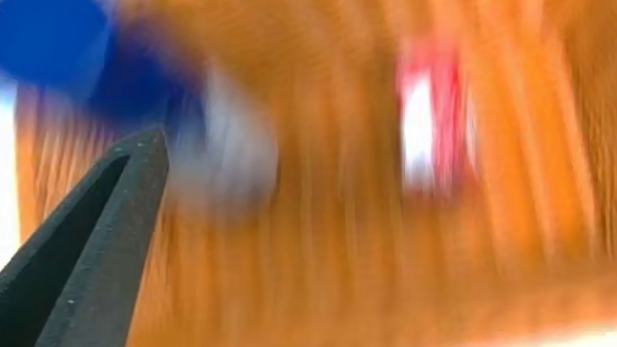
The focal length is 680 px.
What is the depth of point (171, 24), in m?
0.32
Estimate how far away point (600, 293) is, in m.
0.25
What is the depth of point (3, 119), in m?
0.43
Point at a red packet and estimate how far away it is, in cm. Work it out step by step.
Location: (433, 91)
Edges: (400, 120), (469, 116)
Span in pixels = √((469 − 400)² + (120 − 116)²) = 69 px
Actual span ≈ 2.7 cm
Distance = focal length × actual span ÷ span in pixels = 680 × 2.7 ÷ 69 = 26.6 cm
